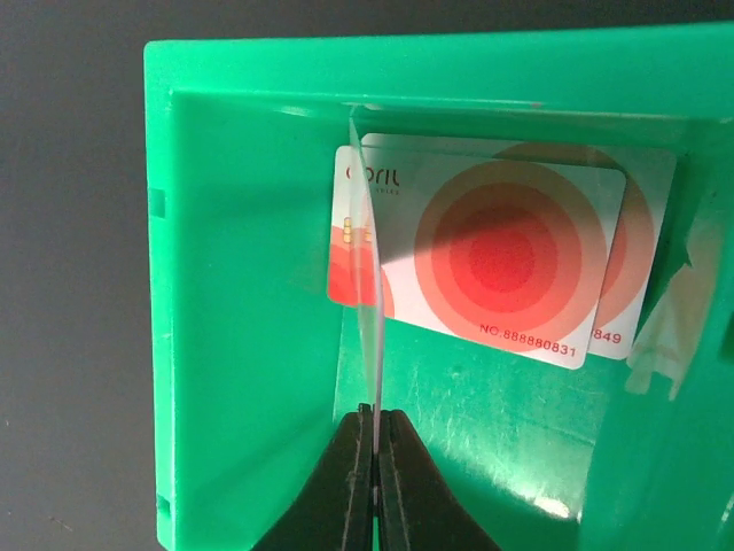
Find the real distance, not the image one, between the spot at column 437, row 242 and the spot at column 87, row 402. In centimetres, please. 29.5 centimetres
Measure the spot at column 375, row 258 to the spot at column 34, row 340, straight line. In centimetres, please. 32.5 centimetres
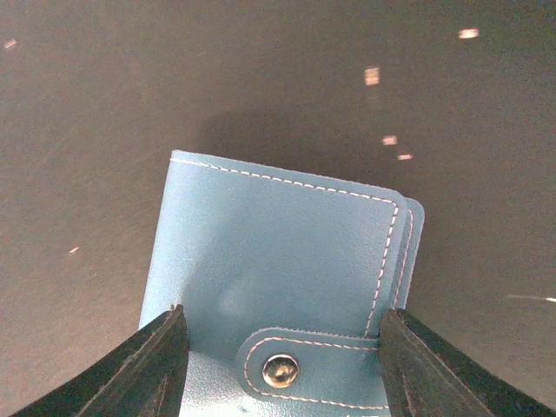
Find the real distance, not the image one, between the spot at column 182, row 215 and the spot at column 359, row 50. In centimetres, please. 7.6 centimetres
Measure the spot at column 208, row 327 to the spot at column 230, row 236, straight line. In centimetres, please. 2.8 centimetres
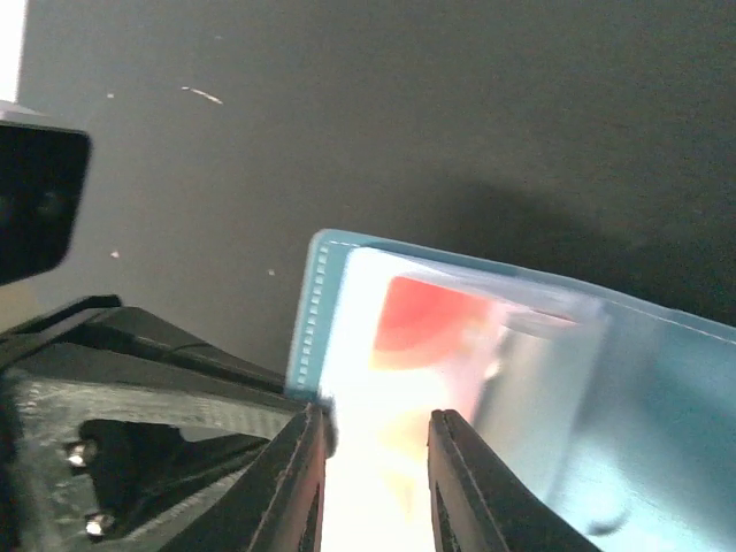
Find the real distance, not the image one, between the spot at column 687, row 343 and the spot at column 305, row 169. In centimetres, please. 15.4 centimetres
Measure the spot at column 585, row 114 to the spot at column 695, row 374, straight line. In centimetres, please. 7.8 centimetres
